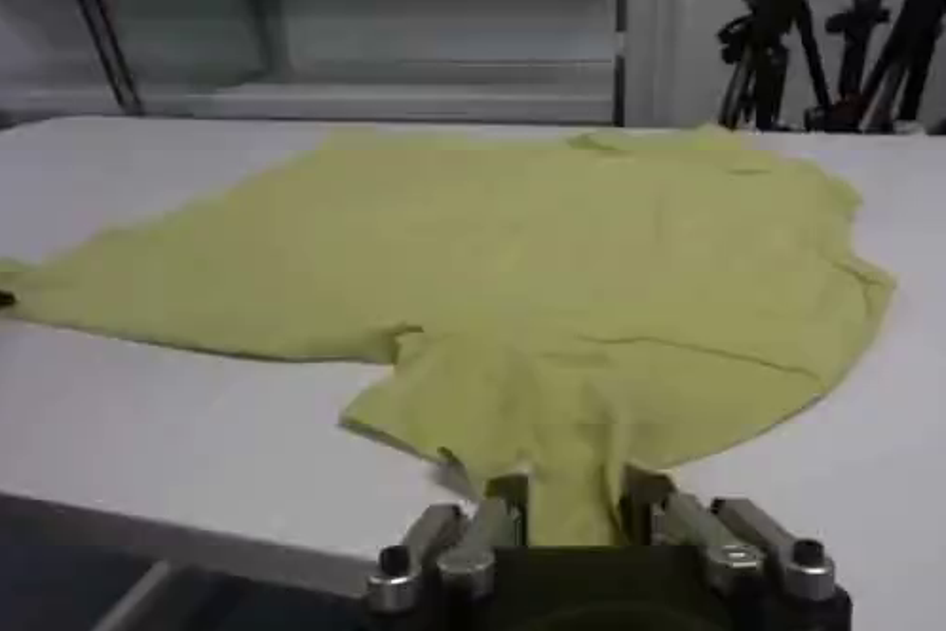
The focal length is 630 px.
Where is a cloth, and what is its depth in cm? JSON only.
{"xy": [610, 293], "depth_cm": 32.7}
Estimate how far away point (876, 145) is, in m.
0.514
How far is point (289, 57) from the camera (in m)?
1.259
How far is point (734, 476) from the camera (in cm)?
22.4
